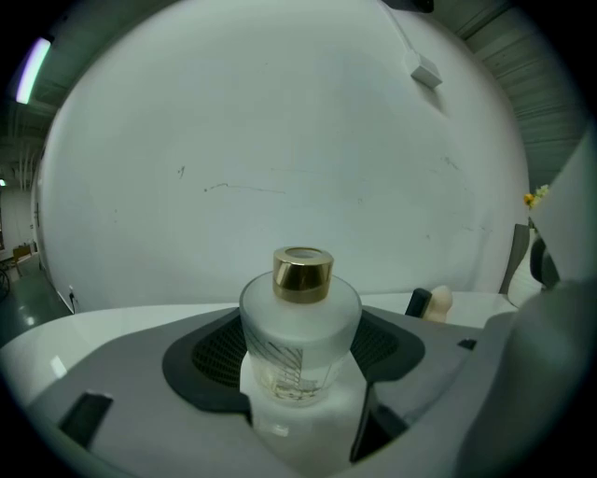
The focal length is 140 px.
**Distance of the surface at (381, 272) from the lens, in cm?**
Approximately 24.7 centimetres.

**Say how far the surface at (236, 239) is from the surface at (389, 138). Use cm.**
It's about 32.9 centimetres.

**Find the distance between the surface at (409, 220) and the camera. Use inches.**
I'd say 9.2 inches.

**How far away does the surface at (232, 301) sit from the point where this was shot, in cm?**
I'd estimate 23.4 centimetres.

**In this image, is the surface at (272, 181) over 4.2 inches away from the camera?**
yes

